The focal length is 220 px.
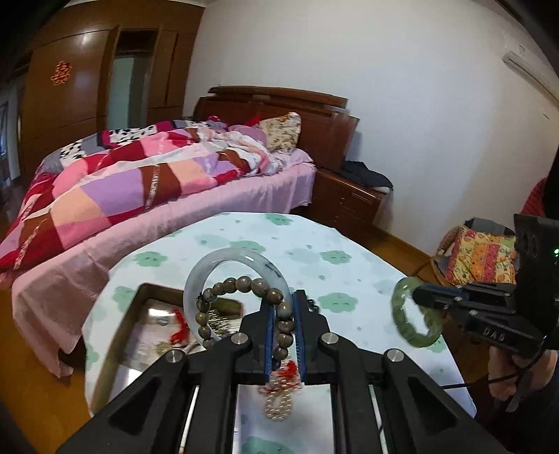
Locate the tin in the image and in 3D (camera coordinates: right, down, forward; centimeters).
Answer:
[122,335], at (-19.2, 11.5, 18.8)

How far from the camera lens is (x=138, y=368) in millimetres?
179

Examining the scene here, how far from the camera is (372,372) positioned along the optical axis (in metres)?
0.062

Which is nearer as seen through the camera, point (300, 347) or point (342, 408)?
point (342, 408)

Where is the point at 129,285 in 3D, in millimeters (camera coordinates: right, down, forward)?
(-242, 71, 274)

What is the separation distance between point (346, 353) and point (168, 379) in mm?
62

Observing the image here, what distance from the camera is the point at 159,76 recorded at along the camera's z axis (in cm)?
197.9

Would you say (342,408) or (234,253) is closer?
(342,408)

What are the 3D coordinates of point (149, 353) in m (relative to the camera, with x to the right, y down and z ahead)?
(-0.164, 0.140, 0.203)

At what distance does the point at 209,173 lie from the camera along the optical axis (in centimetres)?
97.2

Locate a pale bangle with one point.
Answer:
(223, 257)

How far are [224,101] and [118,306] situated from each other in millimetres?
2464

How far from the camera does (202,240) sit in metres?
0.407

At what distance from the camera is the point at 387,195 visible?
1.400 metres

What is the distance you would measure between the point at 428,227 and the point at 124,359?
6.390 ft

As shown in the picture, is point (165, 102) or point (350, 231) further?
point (165, 102)

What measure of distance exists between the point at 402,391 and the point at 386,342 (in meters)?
0.294

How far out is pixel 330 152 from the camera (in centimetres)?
152.1

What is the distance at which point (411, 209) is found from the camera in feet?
5.042
